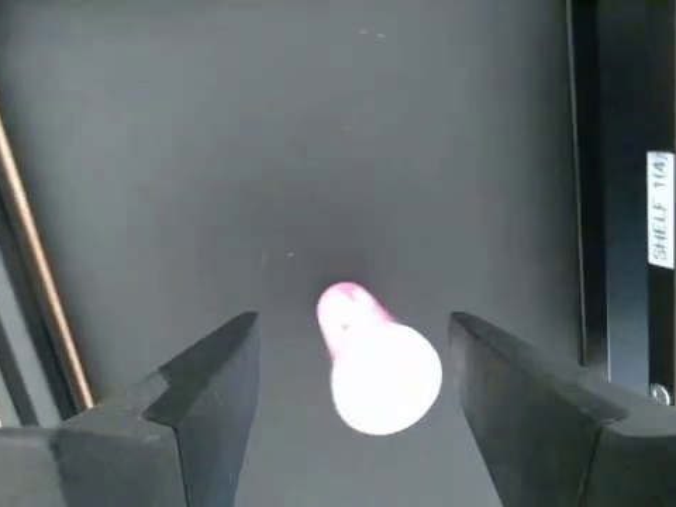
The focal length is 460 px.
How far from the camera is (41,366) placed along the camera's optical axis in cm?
14.0

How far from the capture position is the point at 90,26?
0.434ft

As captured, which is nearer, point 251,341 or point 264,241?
point 251,341

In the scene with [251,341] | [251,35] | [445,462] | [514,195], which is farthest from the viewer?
[445,462]

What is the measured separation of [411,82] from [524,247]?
0.07 meters

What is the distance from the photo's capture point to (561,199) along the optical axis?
167 millimetres

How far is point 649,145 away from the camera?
13.4 centimetres

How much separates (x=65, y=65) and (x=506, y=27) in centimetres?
14.0

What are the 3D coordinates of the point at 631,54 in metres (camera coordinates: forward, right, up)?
(0.131, 0.081, 0.055)

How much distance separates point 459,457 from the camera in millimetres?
189

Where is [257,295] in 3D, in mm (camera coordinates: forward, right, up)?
(160, -29, -15)

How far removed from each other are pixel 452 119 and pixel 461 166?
0.054 feet

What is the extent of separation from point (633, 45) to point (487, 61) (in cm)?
4.0

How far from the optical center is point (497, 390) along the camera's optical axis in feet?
0.27

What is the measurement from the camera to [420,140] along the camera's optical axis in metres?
0.16

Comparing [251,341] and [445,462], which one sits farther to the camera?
[445,462]

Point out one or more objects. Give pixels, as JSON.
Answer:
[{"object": "pink bottle", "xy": [376, 361]}]

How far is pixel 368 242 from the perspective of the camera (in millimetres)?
162
